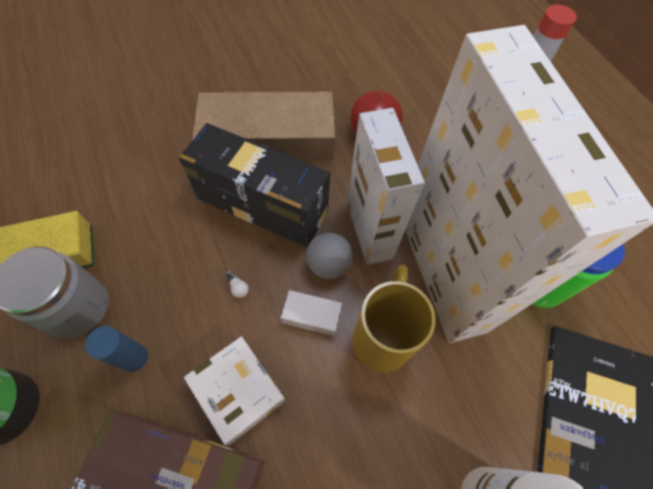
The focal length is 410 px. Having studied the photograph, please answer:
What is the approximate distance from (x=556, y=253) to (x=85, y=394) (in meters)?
0.487

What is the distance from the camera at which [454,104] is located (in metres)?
0.363

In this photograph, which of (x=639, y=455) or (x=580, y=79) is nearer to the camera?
(x=639, y=455)

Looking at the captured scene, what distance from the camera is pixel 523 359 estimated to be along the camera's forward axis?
0.491 meters

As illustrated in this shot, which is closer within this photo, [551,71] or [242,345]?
[551,71]

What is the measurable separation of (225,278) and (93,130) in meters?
0.325

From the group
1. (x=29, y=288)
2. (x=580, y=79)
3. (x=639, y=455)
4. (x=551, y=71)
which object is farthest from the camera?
(x=580, y=79)

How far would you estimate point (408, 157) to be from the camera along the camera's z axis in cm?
39.9

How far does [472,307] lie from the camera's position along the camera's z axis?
413 millimetres

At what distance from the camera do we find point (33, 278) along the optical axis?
414 millimetres

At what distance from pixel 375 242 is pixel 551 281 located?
0.196m

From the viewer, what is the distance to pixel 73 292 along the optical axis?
430 millimetres

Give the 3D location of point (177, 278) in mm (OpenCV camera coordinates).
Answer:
(-189, 43, 524)

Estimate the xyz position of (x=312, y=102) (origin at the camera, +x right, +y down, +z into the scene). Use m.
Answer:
(-0.020, -0.204, 0.594)

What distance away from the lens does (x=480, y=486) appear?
0.388 meters

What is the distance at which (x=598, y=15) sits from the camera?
1890 millimetres

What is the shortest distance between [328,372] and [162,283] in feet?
0.765

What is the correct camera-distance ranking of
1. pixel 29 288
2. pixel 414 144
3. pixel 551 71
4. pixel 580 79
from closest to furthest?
pixel 551 71, pixel 29 288, pixel 414 144, pixel 580 79

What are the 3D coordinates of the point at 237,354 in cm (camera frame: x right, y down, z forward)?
(-9.8, 12.1, 45.7)

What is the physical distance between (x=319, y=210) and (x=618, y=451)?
421 mm

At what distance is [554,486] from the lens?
29.9cm

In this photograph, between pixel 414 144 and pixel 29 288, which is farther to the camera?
pixel 414 144

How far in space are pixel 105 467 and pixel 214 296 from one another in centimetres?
20.4
